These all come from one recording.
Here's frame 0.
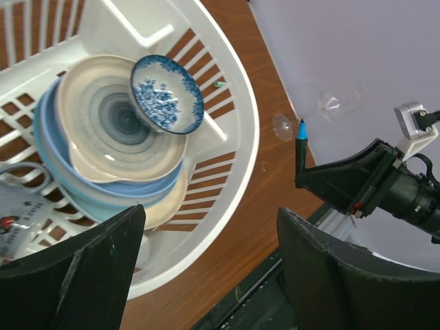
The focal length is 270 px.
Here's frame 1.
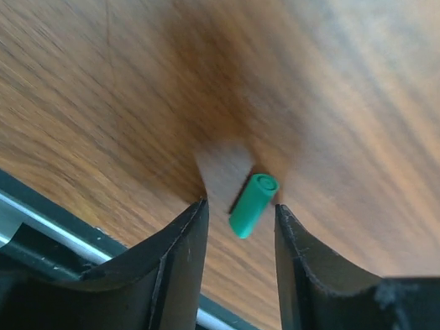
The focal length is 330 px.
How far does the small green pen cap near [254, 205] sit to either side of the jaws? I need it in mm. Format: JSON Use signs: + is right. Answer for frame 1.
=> {"right_mm": 7}
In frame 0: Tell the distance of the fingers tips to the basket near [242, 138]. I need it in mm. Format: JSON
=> {"estimate_mm": 276}
